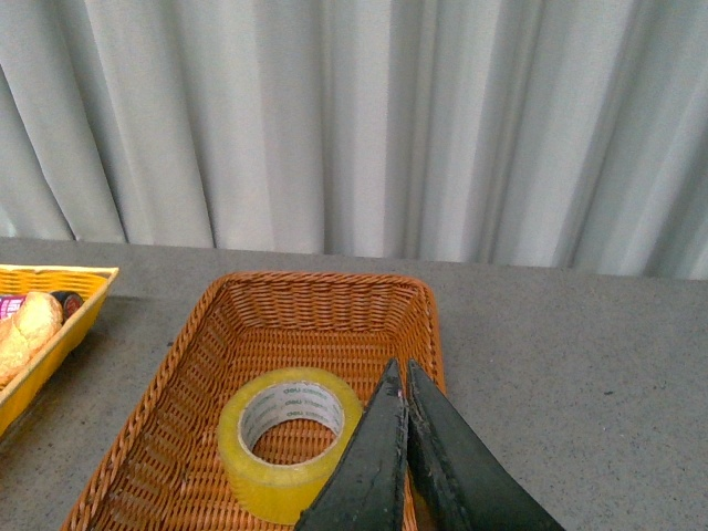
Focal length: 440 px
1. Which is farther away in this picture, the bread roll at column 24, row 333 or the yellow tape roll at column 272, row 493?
The bread roll.
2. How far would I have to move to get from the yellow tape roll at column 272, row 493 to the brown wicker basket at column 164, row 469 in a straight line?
Roughly 10.2 cm.
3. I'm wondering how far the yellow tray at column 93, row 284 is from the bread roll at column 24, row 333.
Roughly 10.4 cm.
